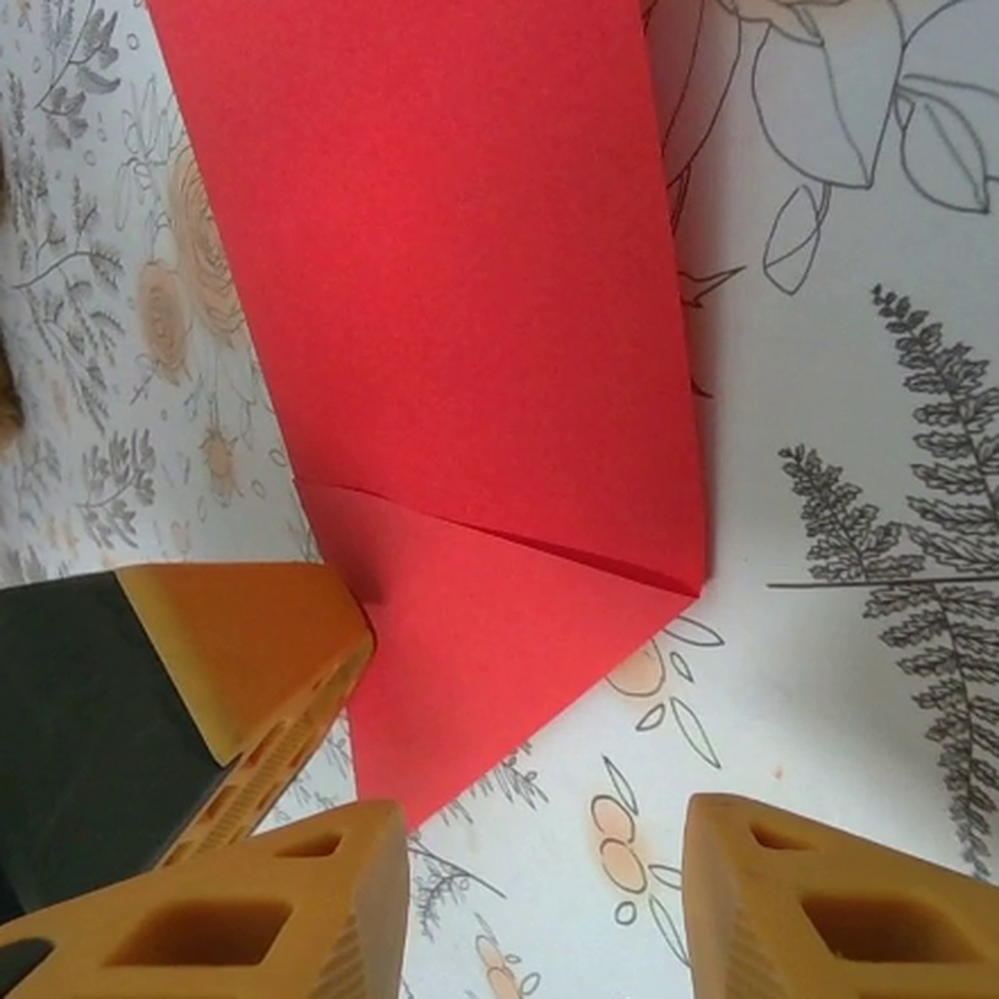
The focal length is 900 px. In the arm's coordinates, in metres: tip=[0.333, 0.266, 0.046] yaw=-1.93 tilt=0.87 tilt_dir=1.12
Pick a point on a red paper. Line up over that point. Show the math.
Red paper: at (431, 155)
Where the gripper would land: (734, 726)
Gap right in the picture: about -0.049 m
Gap up in the picture: about 0.067 m
Picture right, in the arm's axes = (cos(yaw), sin(yaw)) = (cos(-1.93), sin(-1.93)) = (-0.352, -0.936)
Picture up, in the arm's axes = (-sin(yaw), cos(yaw)) = (0.936, -0.352)
Move = gap right * picture right + gap up * picture up = -0.049 * (-0.352, -0.936) + 0.067 * (0.936, -0.352) = (0.080, 0.022) m
Goal = tip + move = (0.333, 0.266) + (0.080, 0.022) = (0.413, 0.288) m
Length of the move = sqrt(0.080^2 + 0.022^2) = 0.083 m
Lined up before moving (within 0.02 m)? 0.083 >= 0.02, so no
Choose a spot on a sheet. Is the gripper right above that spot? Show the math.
Sheet: at (963, 200)
Where the gripper would land: (734, 726)
Gap right in the picture: about 0.019 m
Gap up in the picture: about 0.063 m
Picture right, in the arm's axes = (cos(yaw), sin(yaw)) = (cos(-1.93), sin(-1.93)) = (-0.352, -0.936)
Picture up, in the arm's axes = (-sin(yaw), cos(yaw)) = (0.936, -0.352)
Move = gap right * picture right + gap up * picture up = 0.019 * (-0.352, -0.936) + 0.063 * (0.936, -0.352) = (0.052, -0.040) m
Goal = tip + move = (0.333, 0.266) + (0.052, -0.040) = (0.385, 0.226) m
Length of the move = sqrt(0.052^2 + (-0.040)^2) = 0.066 m
Lined up (within 0.02 m)? 0.066 >= 0.02, so no
